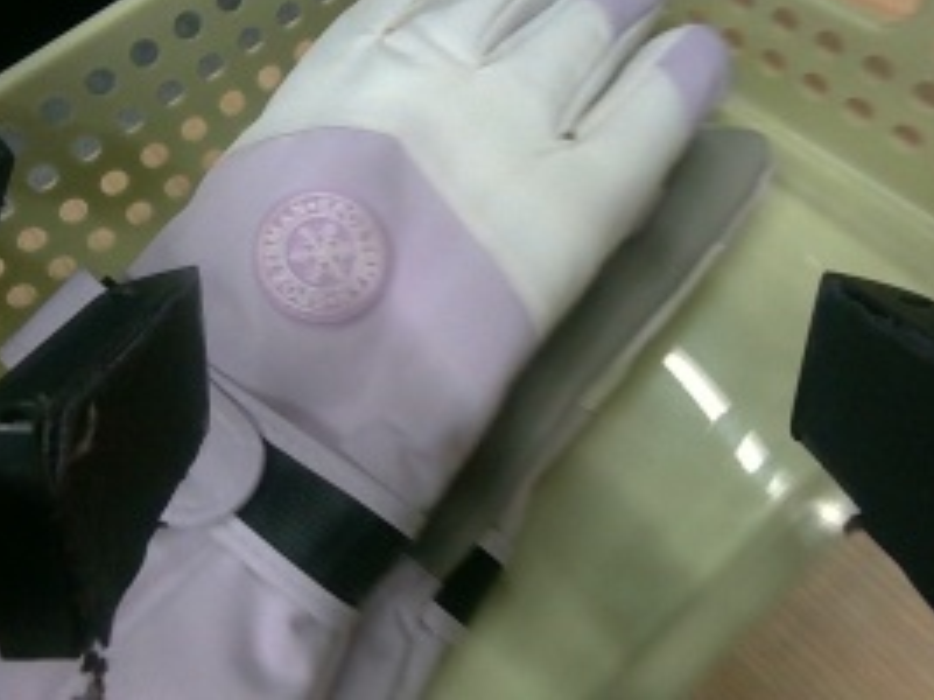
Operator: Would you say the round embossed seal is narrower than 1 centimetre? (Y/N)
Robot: N
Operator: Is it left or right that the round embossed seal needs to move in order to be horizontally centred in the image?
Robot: right
